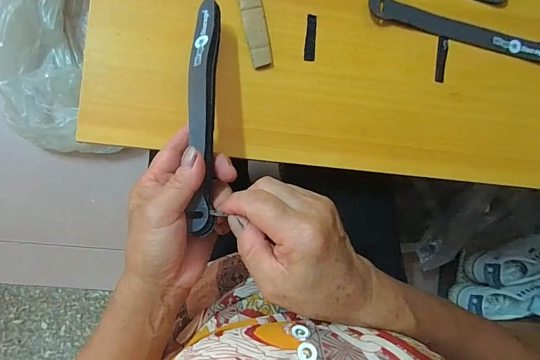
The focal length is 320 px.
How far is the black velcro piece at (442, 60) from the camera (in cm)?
31.7
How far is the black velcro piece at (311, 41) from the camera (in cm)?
31.2
